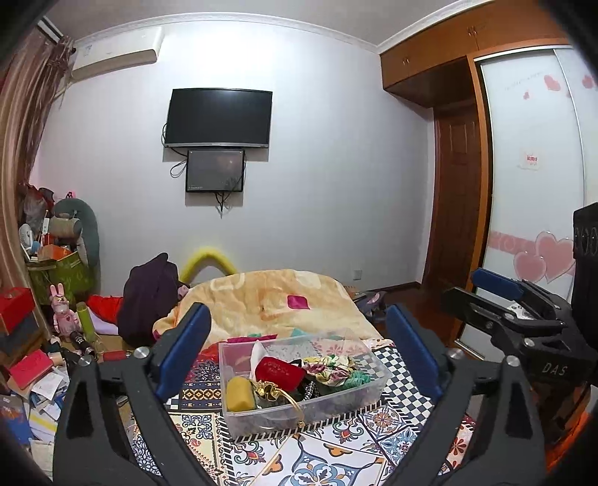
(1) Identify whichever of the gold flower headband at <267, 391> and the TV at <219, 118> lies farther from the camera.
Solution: The TV is the more distant one.
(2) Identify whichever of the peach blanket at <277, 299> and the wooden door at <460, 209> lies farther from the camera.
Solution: The wooden door is the more distant one.
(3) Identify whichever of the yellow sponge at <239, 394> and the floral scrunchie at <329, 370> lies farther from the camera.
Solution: The floral scrunchie is the more distant one.
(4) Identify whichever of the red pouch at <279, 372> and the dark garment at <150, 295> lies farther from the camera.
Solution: The dark garment is the more distant one.
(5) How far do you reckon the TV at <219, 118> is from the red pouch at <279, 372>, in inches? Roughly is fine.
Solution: They're about 60 inches apart.
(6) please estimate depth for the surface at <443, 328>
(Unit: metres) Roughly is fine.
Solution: Depth: 1.63 metres.
